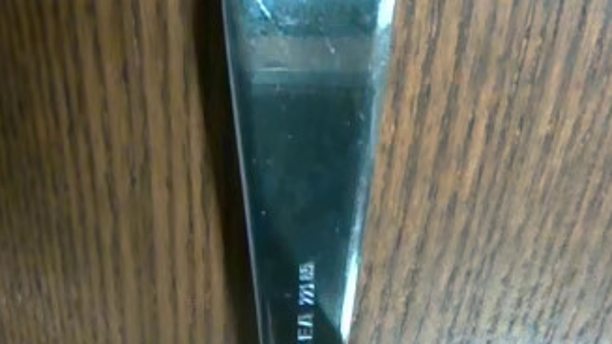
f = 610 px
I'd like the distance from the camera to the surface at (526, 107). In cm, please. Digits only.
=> 7.6
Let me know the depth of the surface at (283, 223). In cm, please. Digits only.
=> 7.7
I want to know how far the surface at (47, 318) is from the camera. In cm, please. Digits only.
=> 8.7
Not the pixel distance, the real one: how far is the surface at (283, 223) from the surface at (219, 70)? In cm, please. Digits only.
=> 2.1
